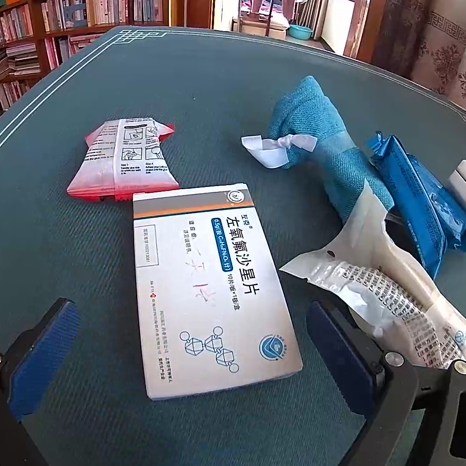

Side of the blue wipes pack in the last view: right.
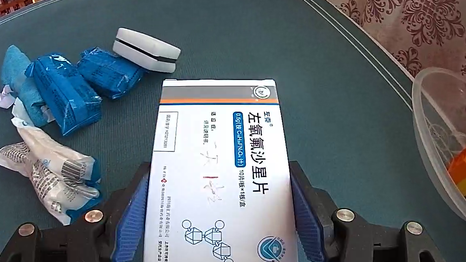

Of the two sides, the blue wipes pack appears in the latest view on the left.
